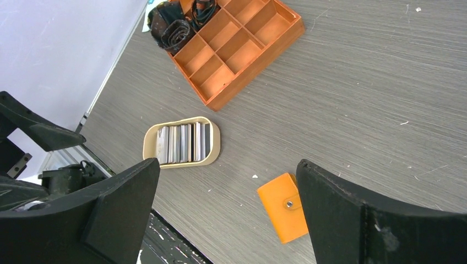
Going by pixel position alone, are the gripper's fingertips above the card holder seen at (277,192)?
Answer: Yes
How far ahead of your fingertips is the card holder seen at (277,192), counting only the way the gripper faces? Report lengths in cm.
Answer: Approx. 11.2 centimeters
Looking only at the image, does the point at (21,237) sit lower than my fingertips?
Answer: Yes
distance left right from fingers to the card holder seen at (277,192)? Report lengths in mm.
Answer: Right 88 millimeters
